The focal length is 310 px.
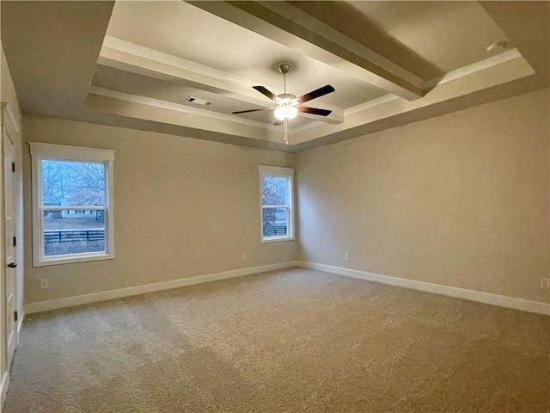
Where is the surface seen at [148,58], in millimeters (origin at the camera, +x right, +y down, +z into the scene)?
(-1300, -1511, 3189)

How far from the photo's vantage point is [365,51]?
10.4 feet

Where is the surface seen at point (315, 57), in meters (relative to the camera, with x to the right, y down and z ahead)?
(0.40, -1.45, 3.02)

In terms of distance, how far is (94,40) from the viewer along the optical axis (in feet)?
8.05

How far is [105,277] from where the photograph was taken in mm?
4609

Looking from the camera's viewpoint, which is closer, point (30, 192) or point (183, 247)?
point (30, 192)

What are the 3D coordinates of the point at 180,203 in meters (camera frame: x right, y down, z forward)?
(-1.62, -0.05, 5.34)

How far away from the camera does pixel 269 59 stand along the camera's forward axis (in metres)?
3.41

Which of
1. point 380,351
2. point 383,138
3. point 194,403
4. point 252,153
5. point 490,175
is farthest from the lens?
point 252,153

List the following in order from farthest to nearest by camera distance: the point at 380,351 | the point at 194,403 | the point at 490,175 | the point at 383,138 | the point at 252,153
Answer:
the point at 252,153
the point at 383,138
the point at 490,175
the point at 380,351
the point at 194,403

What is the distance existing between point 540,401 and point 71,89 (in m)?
4.85

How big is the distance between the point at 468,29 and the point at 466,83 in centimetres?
99

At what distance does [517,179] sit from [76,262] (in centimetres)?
595

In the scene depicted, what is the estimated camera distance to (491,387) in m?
2.19

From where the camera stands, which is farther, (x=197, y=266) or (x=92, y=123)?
(x=197, y=266)

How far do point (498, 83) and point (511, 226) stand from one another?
175 cm

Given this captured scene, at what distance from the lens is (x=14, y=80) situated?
121 inches

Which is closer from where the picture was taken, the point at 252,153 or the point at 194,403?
the point at 194,403

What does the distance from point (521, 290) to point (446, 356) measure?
6.52 feet

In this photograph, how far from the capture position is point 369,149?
5500 millimetres

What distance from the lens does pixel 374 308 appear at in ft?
13.0

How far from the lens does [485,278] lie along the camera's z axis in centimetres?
414

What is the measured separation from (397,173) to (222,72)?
3168mm
